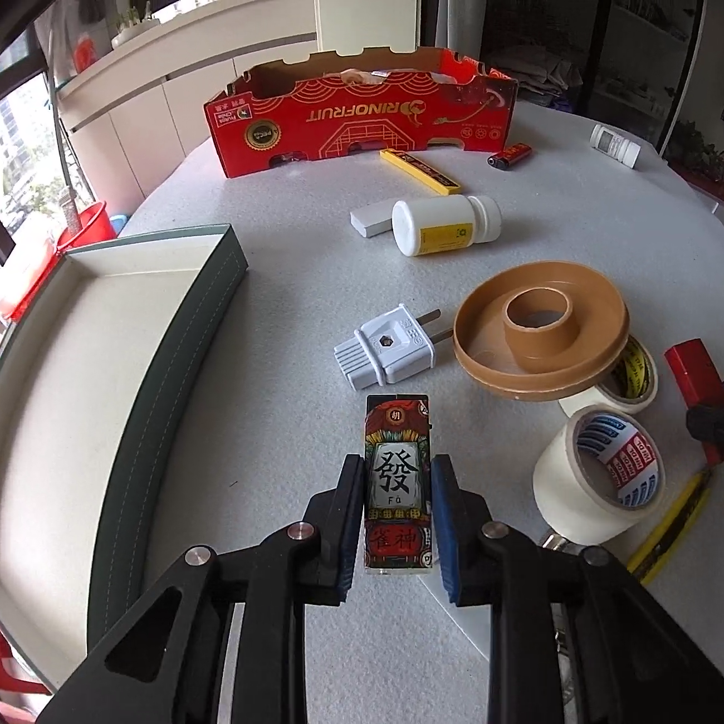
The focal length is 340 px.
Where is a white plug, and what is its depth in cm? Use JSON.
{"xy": [387, 350], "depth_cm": 15.2}
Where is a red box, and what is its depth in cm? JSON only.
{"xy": [282, 111], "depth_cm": 22.1}
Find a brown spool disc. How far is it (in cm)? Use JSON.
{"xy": [542, 330], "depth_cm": 13.2}
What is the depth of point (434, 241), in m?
0.18
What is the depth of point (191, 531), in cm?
12.5
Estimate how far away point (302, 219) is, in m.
0.23
